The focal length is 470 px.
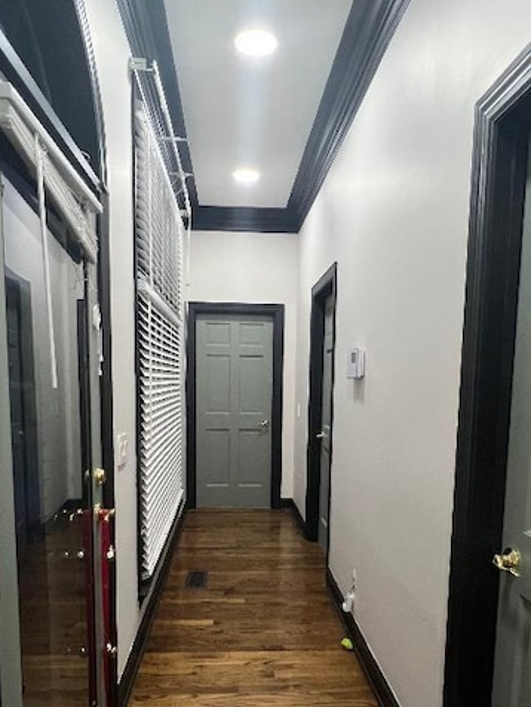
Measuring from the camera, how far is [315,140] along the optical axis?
351cm

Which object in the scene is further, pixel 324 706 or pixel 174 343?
pixel 174 343

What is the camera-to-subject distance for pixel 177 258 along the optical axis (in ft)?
11.9

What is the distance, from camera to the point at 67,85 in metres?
1.70

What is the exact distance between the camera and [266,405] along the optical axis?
4.89 meters

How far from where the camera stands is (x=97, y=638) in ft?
4.84

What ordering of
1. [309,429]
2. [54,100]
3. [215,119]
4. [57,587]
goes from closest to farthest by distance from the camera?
[57,587] → [54,100] → [215,119] → [309,429]

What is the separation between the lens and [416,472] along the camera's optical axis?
1650 millimetres

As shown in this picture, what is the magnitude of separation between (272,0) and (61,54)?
1.15 metres

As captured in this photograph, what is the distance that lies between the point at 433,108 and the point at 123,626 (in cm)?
229

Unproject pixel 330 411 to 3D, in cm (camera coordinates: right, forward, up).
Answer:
(49, 352, -49)

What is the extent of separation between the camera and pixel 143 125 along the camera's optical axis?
7.78 feet

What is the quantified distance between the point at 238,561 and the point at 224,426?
1674mm

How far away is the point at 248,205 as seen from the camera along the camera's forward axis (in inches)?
190

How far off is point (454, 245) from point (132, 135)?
1486 mm

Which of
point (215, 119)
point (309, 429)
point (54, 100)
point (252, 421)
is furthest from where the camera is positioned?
point (252, 421)

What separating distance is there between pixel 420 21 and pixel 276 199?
282 centimetres

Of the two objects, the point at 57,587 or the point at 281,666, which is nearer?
the point at 57,587

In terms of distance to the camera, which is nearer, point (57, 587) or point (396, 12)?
point (57, 587)

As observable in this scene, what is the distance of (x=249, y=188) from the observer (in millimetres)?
4458

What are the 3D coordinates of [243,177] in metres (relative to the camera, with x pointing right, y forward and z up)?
(-0.18, 4.23, 1.38)

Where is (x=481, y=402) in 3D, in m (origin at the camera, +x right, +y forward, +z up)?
(0.60, 1.29, -0.15)

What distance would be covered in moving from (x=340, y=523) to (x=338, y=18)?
2597mm
